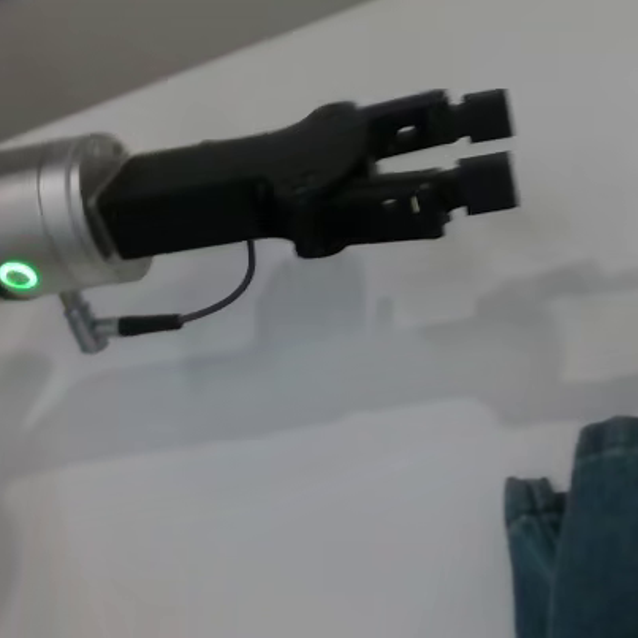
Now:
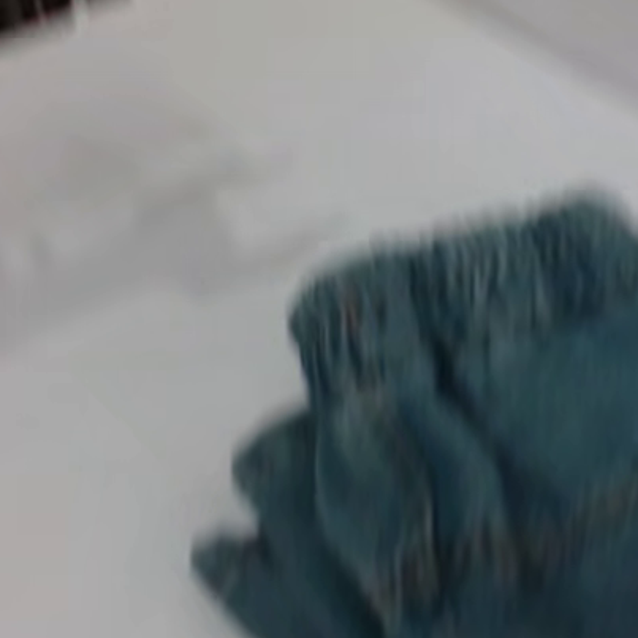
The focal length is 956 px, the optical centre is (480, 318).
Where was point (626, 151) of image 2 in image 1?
out of view
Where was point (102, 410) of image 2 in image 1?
[416, 426]
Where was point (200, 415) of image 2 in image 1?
[511, 449]
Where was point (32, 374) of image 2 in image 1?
[354, 373]
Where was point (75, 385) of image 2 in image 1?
[392, 392]
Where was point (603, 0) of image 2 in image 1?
out of view
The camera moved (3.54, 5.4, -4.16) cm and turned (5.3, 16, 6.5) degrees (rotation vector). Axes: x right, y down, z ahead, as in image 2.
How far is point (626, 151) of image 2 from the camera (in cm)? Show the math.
Same point in image 1: out of view, so can't triangulate
Depth by eye ≈ 54.0 cm
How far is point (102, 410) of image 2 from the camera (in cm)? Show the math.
Same point in image 1: (416, 426)
Lens distortion: small
Without the rotation = (416, 426) rotated by (-5.3, -16, -6.5) degrees = (152, 549)
Parallax in y = 549 - 410 = 139 px
Pixels from centre = 549 - 318 = 231 px
Depth = (focal length · move down - pixels from centre · move ahead) / parallax = (956 · 5.4 - 231 · (-4.16)) / 139 = (5162.4 - (-960.96)) / 139 = 6123.36 / 139 = 44.1 cm
